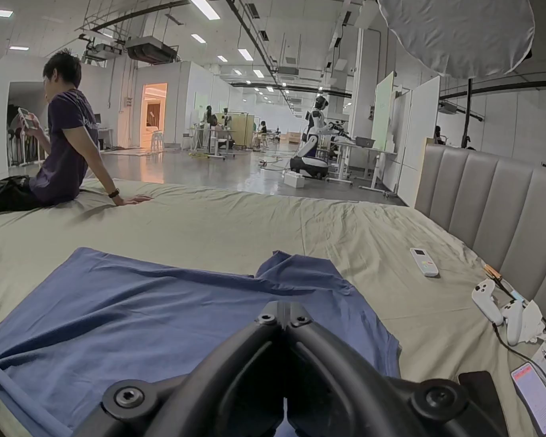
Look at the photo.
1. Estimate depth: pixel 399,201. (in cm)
313.9 cm
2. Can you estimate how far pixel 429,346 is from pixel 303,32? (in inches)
312.5 in
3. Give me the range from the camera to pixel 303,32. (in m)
5.417 m
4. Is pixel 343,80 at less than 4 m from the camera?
no
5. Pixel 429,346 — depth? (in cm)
28.0 cm
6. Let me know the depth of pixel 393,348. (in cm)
27.9 cm
